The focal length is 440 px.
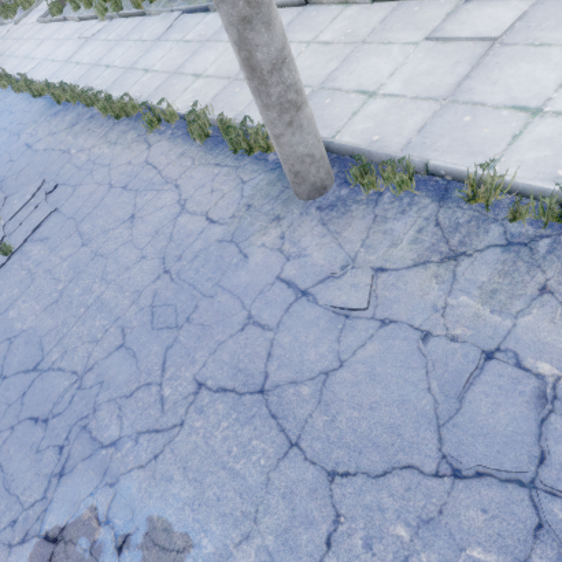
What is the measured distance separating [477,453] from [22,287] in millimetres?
6584

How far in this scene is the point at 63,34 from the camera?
1512 centimetres

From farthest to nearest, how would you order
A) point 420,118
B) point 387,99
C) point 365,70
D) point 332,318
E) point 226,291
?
1. point 365,70
2. point 387,99
3. point 420,118
4. point 226,291
5. point 332,318

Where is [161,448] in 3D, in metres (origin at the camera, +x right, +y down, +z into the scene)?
(-1.15, 1.61, 3.93)

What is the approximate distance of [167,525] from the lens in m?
3.44

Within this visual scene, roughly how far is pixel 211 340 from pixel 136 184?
378cm

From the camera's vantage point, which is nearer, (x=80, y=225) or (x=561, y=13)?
(x=561, y=13)

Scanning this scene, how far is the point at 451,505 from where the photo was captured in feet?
9.62

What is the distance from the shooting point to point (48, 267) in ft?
21.8

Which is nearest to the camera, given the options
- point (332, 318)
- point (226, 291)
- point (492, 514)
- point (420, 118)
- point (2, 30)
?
point (492, 514)

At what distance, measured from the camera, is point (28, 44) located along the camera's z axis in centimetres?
1661

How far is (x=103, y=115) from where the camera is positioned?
933 cm

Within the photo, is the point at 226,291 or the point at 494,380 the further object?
the point at 226,291

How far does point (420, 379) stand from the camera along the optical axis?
3.55 m

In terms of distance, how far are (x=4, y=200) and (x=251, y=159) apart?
593 centimetres

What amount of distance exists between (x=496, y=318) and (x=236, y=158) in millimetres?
4205

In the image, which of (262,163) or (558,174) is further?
(262,163)

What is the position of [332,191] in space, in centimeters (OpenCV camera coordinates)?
(56, -100, 530)

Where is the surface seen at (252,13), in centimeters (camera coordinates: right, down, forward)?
(-26, -218, 389)

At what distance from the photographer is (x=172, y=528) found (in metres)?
3.42

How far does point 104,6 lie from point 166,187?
10.3m

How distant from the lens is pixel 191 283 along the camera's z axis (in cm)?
521

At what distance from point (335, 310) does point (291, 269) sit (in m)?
0.78
